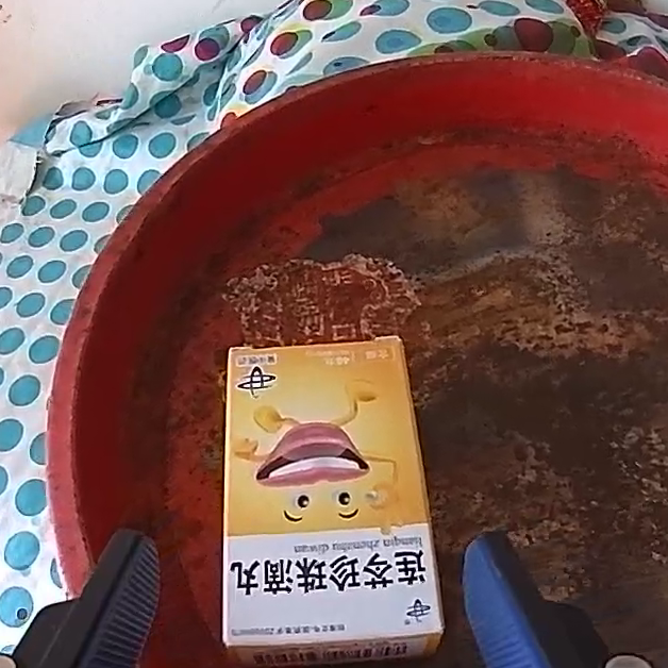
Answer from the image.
Q1. I need the width of the yellow medicine box. Answer in cm. A rough figure will do.
A1. 5 centimetres

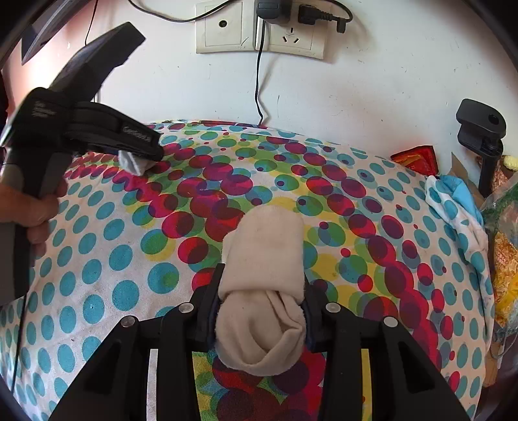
Q2. I need the width of the cream sock at pixel [264, 275]. Answer in cm. A rough figure will do.
A2. 4 centimetres

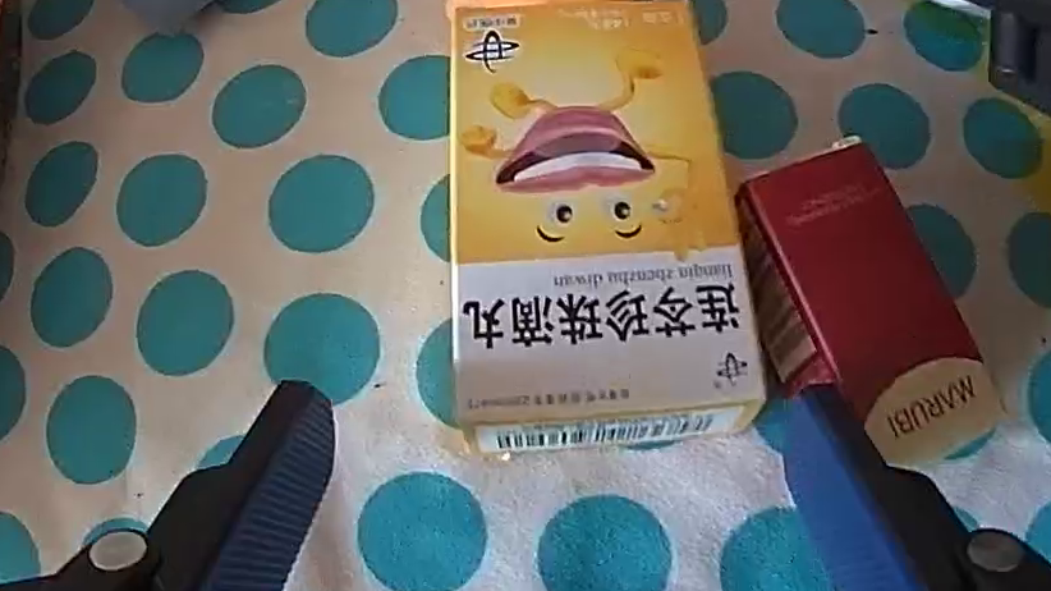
Q3. I need the width of the yellow box. Answer in cm. A rough figure will do.
A3. 5 centimetres

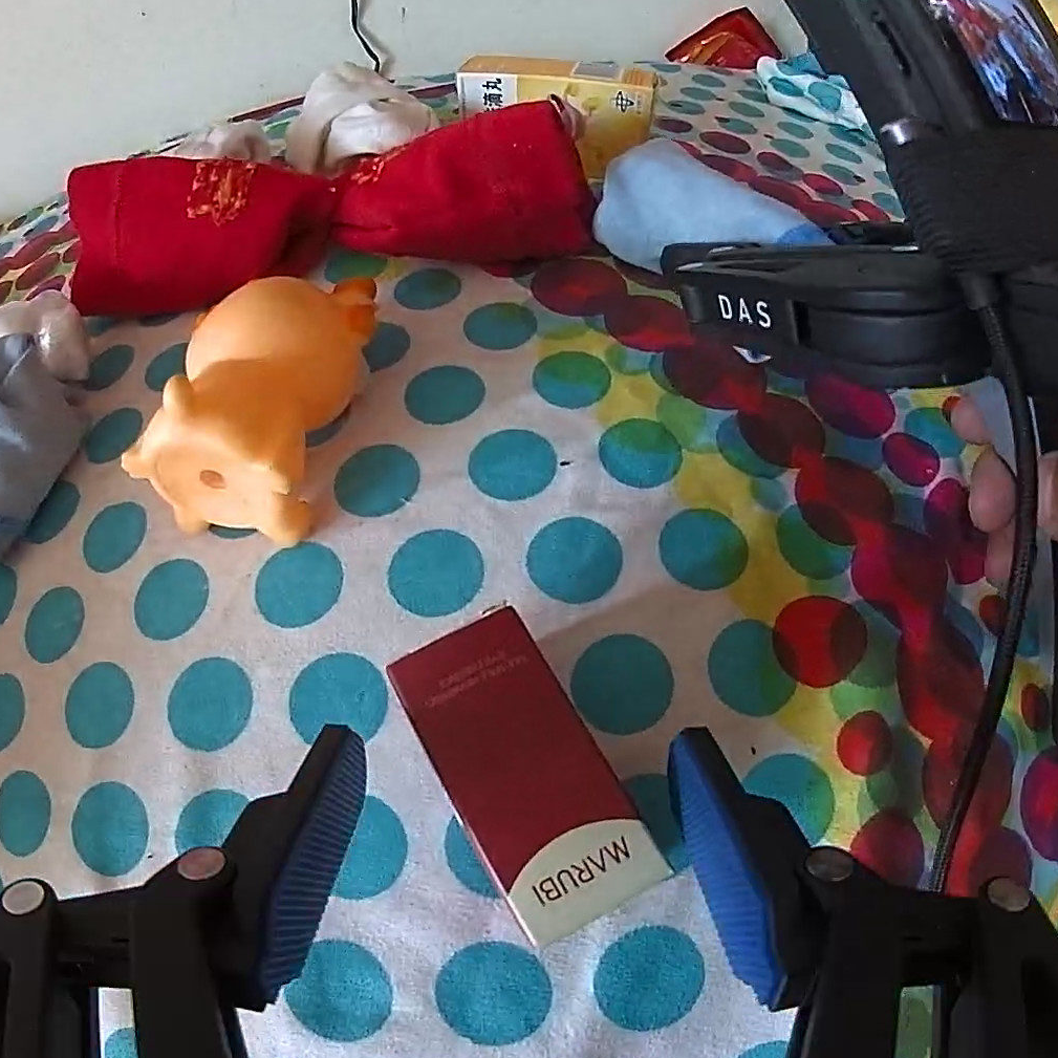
Q4. I need the width of the red box. Answer in cm. A rough figure will do.
A4. 3 centimetres

